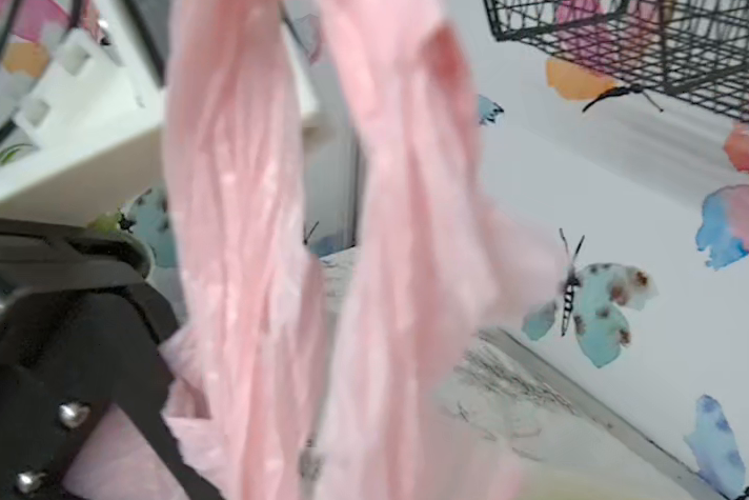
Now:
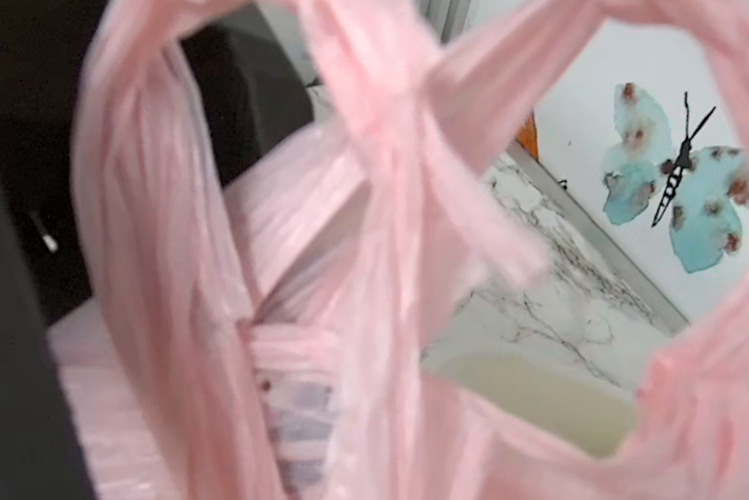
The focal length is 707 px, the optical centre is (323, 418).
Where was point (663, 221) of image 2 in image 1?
[569, 330]
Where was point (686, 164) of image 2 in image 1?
[574, 282]
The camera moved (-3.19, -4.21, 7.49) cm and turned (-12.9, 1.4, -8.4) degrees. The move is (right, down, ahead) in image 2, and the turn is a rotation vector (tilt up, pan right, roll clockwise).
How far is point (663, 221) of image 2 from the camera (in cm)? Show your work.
Match in image 1: (569, 330)
Lens distortion: small, but non-square pixels can throw off triangulation
Depth by eye ≈ 52.6 cm
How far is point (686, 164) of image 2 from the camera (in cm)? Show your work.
Match in image 1: (574, 282)
Lens distortion: small, but non-square pixels can throw off triangulation
Depth by eye ≈ 49.8 cm
